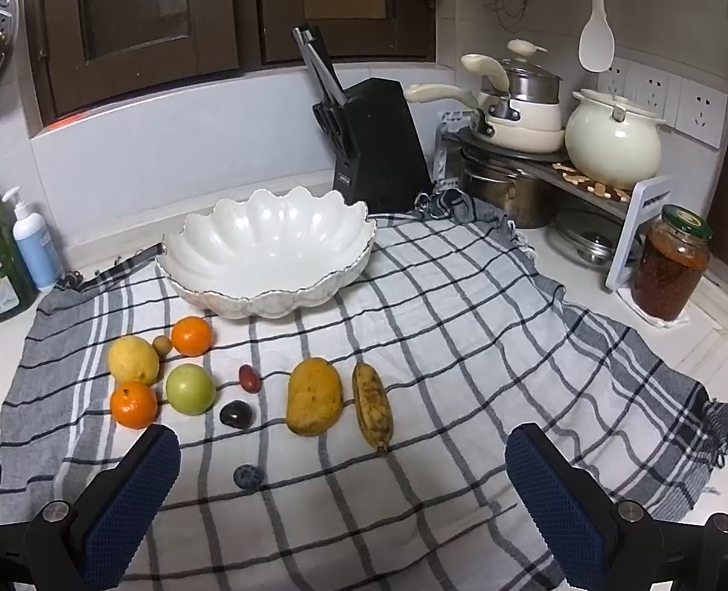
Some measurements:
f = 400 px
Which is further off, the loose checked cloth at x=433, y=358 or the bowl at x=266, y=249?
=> bowl
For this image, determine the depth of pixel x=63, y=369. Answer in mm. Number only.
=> 374
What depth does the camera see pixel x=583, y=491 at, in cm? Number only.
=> 6.9
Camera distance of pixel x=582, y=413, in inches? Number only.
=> 13.0
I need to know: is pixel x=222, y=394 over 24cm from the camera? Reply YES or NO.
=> YES.
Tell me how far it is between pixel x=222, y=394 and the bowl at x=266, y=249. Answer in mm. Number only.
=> 272
